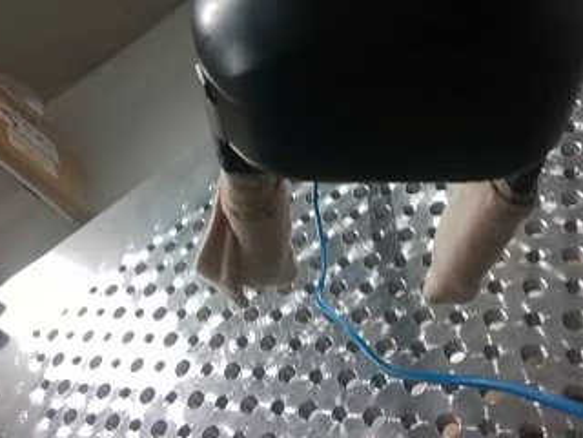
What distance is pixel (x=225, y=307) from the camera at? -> 27.5cm
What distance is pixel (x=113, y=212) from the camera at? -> 37.1cm
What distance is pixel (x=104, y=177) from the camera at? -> 175.6cm
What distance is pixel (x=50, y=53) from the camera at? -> 228.5cm
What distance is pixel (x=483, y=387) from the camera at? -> 19.3cm
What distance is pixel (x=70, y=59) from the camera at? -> 232.9cm
